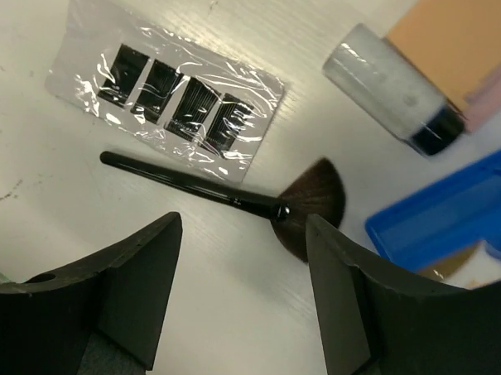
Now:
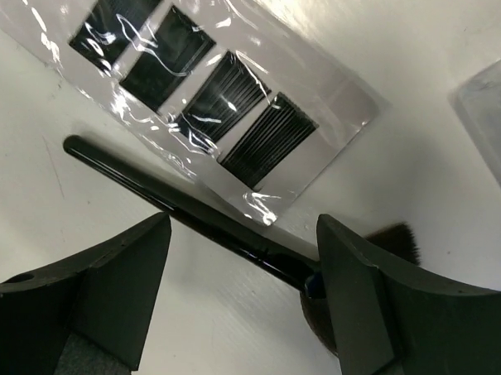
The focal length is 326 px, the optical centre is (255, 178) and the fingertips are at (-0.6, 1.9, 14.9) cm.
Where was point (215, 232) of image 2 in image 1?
[207, 192]
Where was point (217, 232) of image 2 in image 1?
[208, 192]
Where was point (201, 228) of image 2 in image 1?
[198, 192]
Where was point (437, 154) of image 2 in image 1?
[327, 105]
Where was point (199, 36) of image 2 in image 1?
[173, 73]
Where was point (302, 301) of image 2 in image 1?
[273, 226]
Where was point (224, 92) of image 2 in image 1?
[194, 101]
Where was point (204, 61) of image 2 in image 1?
[178, 86]
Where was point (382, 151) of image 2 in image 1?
[295, 113]
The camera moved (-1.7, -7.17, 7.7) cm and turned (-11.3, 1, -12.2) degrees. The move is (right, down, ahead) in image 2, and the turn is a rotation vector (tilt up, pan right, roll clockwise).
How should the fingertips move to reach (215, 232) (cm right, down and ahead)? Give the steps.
In image 1: (207, 192)
Lens distortion: small
With the camera's turn undone = (207, 192) rotated by (11.3, -1, 12.2) degrees = (205, 116)
Shift in y = 116 - 232 = -116 px
Pixels from centre = 116 - 178 = -62 px
Depth = (focal length · move down - pixels from centre · move ahead) / shift = (326 · (-7.17) - (-62) · 7.7) / (-116) = (-2337.42 - (-477.4)) / (-116) = -1860.02 / (-116) = 16.0 cm
Right of the camera = (x - centre x) · depth / focal length = (215 - 255) · 16.0 / 326 = -2.0 cm
Down from the camera = (y - centre y) · depth / focal length = (232 - 178) · 16.0 / 326 = 2.7 cm
From the fingertips = (right, down, depth) - fingertips = (-2.0, 2.7, 16.0) - (-0.6, 1.9, 14.9) = (-1.4, 0.8, 1.1) cm
Would closing now pinch that exact spot? maybe
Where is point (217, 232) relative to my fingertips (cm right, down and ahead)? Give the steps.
In image 1: (208, 192)
Lens distortion: small
With the camera's turn undone = (208, 192) rotated by (11.3, -1, 12.2) degrees = (206, 117)
Shift in y = 117 - 232 = -115 px
Pixels from centre = 117 - 178 = -61 px
Depth = (focal length · move down - pixels from centre · move ahead) / shift = (326 · (-7.17) - (-61) · 7.7) / (-115) = (-2337.42 - (-469.7)) / (-115) = -1867.72 / (-115) = 16.2 cm
Right of the camera = (x - centre x) · depth / focal length = (217 - 255) · 16.2 / 326 = -1.9 cm
Down from the camera = (y - centre y) · depth / focal length = (232 - 178) · 16.2 / 326 = 2.7 cm
From the fingertips = (right, down, depth) - fingertips = (-1.9, 2.7, 16.2) - (-0.6, 1.9, 14.9) = (-1.3, 0.8, 1.3) cm
Would closing now pinch that exact spot? maybe
